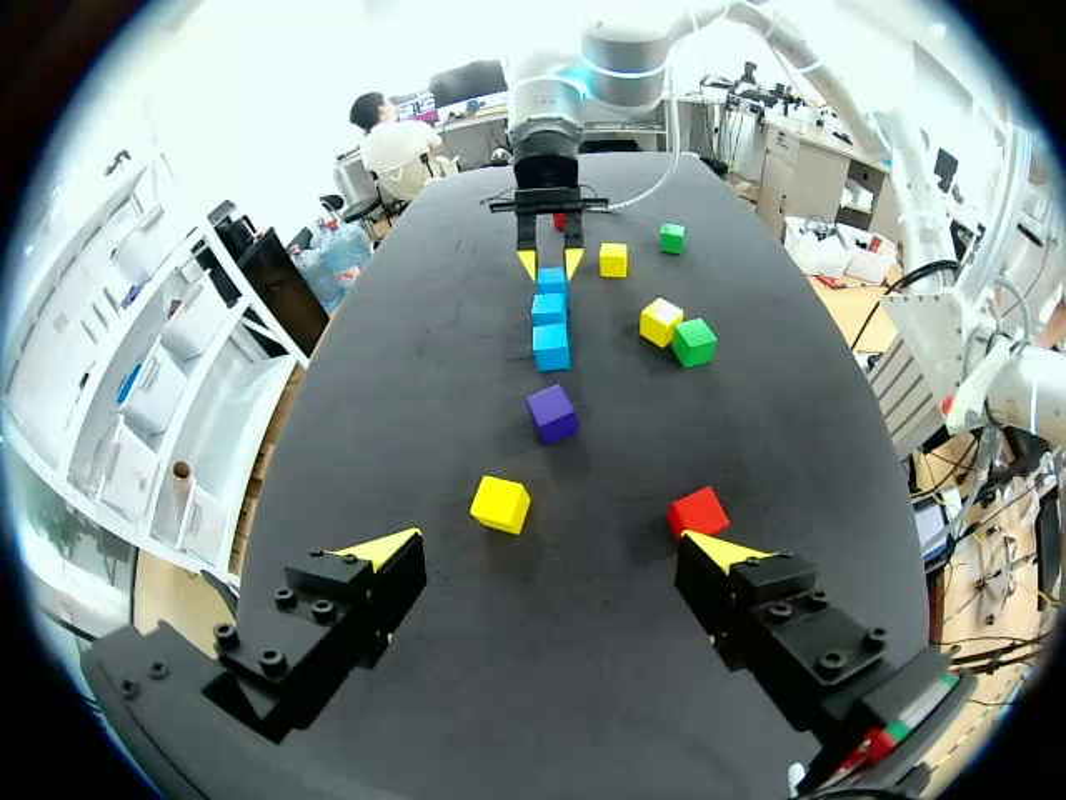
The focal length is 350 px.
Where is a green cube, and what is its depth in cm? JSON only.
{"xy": [693, 342], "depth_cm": 28.5}
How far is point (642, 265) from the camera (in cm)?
40.3
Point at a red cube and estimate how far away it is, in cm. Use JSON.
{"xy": [697, 512], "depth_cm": 20.8}
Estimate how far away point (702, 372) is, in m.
0.303
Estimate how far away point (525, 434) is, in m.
0.292
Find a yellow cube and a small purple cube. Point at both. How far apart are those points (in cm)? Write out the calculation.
Yellow cube: at (502, 500), depth: about 23.1 cm
Small purple cube: at (553, 412), depth: about 26.5 cm
Gap across the image: about 6.9 cm
Depth gap = 26.5 - 23.1 = 3.4 cm
Straight-line distance = sqrt(gap across the image^2 + depth gap^2) = sqrt(6.9^2 + 3.4^2) = 7.7 cm
